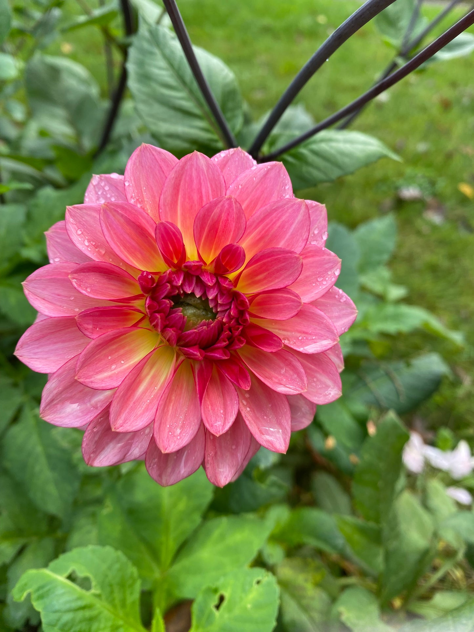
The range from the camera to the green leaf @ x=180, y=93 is 21.3 cm.
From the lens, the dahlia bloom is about 17.7 cm away.
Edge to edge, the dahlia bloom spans 10.5 cm.
